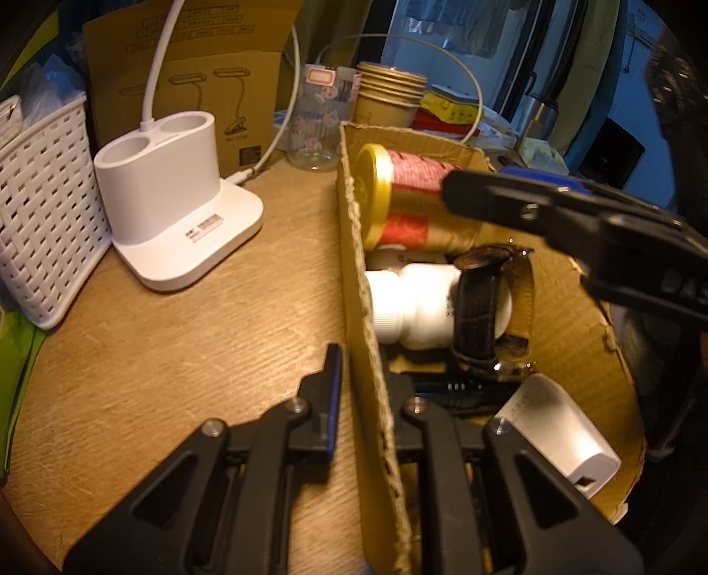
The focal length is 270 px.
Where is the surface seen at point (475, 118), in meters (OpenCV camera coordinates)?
(0.226, -0.309, 0.395)

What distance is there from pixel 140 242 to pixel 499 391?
0.228 metres

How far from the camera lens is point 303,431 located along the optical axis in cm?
7.0

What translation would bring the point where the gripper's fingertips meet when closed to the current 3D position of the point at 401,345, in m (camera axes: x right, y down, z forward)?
(0.026, -0.002, 0.011)

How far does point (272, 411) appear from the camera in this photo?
72 mm

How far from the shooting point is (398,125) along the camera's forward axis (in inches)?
9.32

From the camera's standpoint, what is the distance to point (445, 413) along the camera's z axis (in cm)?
7.2

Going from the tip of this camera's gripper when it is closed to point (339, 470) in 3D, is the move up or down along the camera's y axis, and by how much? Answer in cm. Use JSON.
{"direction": "down", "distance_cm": 4.7}

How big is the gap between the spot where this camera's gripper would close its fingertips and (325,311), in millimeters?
32

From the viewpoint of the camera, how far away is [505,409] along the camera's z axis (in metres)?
0.090

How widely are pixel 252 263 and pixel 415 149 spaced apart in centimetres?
15.7

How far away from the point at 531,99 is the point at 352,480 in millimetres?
733

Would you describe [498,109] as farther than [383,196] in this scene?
Yes

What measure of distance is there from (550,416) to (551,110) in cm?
67.0

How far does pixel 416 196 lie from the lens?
0.392ft

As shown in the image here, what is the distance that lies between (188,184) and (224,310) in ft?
0.297

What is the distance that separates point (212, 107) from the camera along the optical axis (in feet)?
0.529

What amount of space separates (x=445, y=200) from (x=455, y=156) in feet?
0.478

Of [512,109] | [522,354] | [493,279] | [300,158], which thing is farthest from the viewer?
[512,109]

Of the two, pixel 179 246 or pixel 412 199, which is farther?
pixel 179 246

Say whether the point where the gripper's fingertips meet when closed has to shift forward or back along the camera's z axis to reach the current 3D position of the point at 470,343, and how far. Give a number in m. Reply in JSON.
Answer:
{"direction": "back", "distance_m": 0.023}

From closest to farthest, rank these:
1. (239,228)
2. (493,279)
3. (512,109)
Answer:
(493,279), (239,228), (512,109)

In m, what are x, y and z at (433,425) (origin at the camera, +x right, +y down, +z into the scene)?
(0.023, 0.040, 0.067)

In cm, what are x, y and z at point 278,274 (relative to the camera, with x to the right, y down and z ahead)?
(-4.5, -0.7, 16.0)

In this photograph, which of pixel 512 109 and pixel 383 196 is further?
pixel 512 109

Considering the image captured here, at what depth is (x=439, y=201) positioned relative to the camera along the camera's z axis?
0.122m

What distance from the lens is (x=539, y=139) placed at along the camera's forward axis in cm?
45.6
